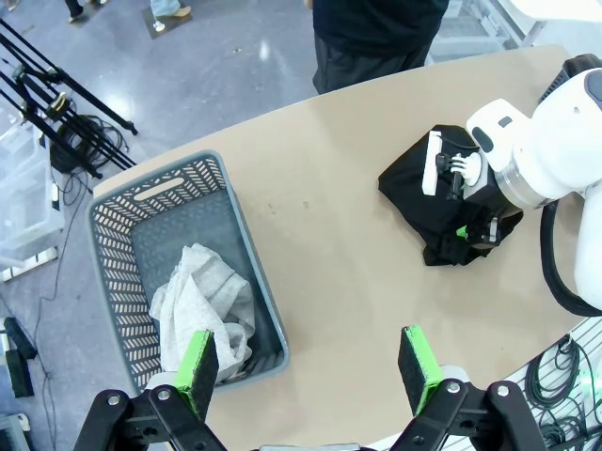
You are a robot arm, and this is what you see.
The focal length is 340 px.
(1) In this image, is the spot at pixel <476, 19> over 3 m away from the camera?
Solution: No
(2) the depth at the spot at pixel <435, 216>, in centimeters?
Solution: 49.1 cm
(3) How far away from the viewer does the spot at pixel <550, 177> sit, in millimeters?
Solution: 253 mm
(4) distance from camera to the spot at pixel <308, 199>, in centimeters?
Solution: 55.3 cm
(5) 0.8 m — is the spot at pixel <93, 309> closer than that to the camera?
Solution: No
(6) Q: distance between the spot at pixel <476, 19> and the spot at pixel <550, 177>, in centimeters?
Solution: 211.8 cm
